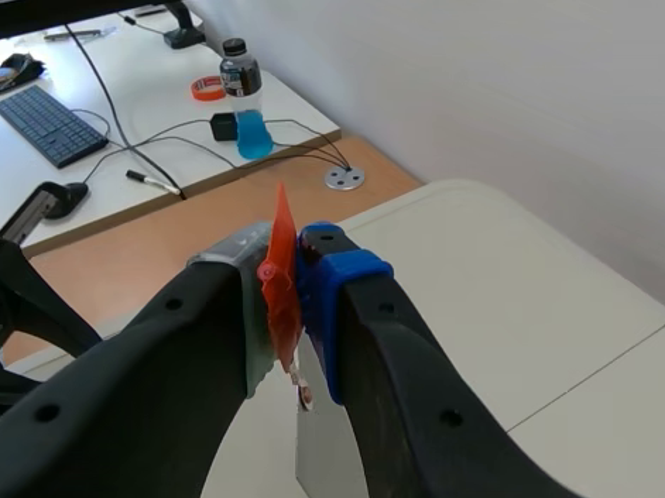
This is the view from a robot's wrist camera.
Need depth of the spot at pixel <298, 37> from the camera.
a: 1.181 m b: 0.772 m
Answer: a: 1.181 m
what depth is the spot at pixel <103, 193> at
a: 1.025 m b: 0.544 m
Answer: a: 1.025 m
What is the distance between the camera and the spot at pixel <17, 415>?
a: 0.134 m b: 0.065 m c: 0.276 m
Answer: b: 0.065 m
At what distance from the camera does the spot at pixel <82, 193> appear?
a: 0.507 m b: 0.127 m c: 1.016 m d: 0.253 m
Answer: c: 1.016 m
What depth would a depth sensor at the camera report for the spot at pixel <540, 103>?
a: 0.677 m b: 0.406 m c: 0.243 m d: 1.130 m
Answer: a: 0.677 m
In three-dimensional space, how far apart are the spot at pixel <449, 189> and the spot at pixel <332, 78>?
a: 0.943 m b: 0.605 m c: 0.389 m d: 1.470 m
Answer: b: 0.605 m
